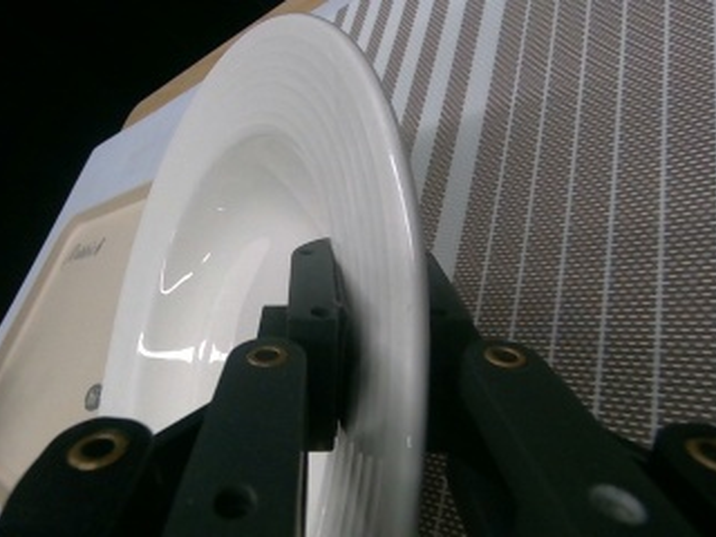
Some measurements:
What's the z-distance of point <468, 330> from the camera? Approximately 8.0 cm.
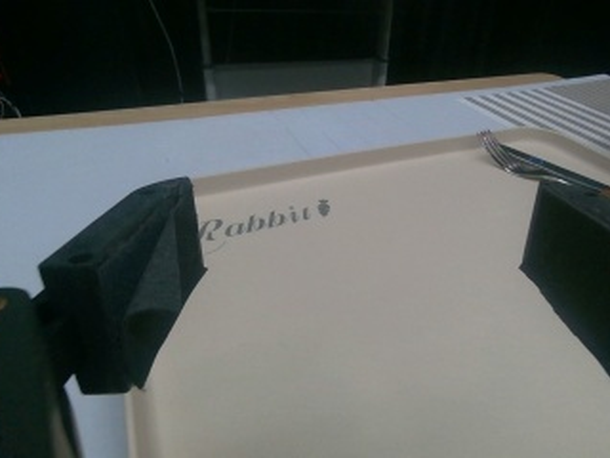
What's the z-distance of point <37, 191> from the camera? Approximately 30.1 cm.
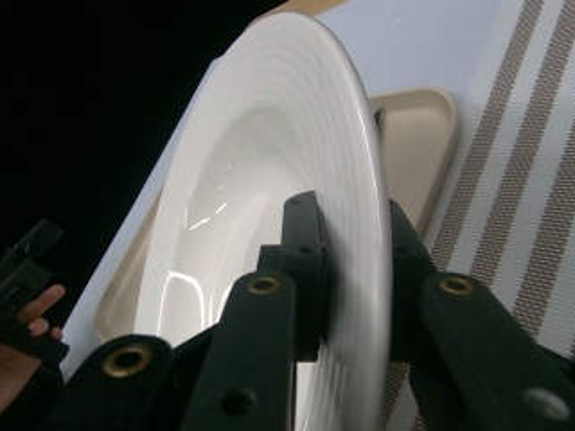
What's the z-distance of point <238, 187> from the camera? Approximately 19.6 cm.
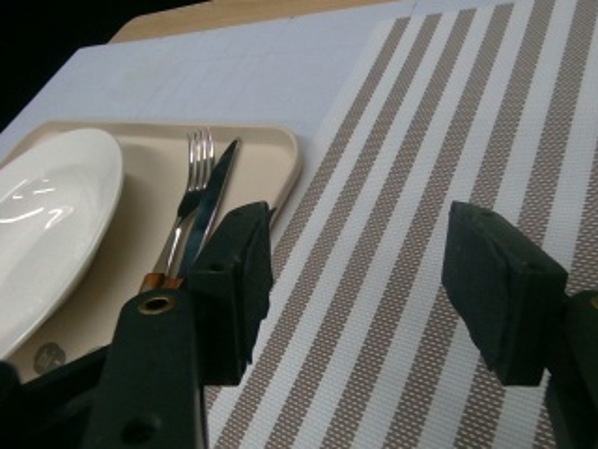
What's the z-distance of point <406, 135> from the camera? Approximately 22.0 cm.
